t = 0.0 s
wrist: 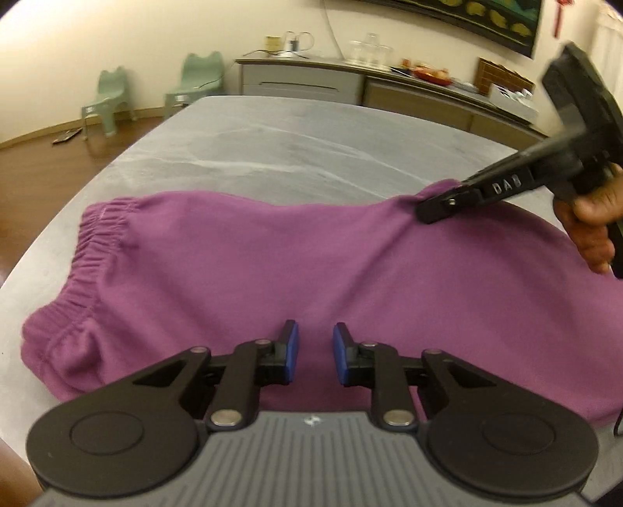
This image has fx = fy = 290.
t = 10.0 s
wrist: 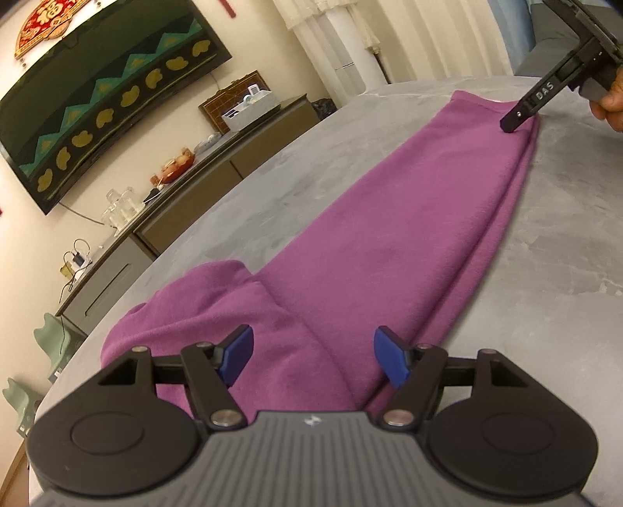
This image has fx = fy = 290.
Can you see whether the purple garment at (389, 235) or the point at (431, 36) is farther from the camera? It's the point at (431, 36).
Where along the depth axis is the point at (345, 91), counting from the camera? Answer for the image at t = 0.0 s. It's roughly 1.25 meters from the lens.
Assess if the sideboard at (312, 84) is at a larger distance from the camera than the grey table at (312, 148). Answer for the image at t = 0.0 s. yes
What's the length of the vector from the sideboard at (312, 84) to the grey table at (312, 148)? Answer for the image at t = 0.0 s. My estimate is 1.19 meters.
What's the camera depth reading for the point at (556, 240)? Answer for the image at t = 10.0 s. 0.14 meters or so.
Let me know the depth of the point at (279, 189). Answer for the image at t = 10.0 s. Its depth is about 0.39 meters.
